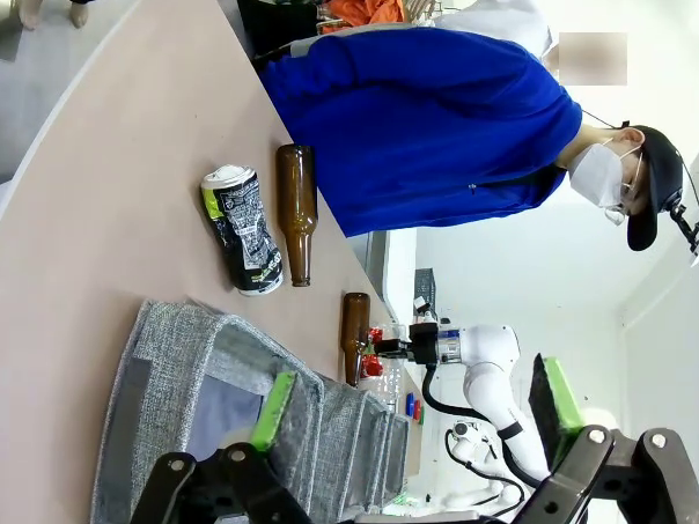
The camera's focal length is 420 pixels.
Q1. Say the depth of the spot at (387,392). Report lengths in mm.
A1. Approx. 1176 mm

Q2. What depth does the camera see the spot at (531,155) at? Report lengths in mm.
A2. Approx. 663 mm

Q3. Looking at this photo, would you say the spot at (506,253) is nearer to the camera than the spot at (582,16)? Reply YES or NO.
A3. NO

